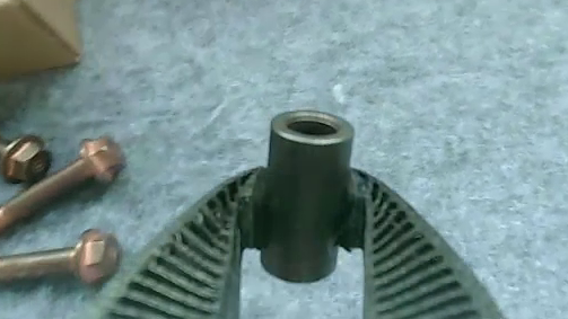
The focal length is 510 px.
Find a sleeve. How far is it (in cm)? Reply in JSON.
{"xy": [306, 192], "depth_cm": 10.4}
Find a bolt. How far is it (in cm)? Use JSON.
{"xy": [37, 196], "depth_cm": 20.3}
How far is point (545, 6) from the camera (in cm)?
24.1
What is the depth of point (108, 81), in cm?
23.0
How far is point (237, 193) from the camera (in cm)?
11.0
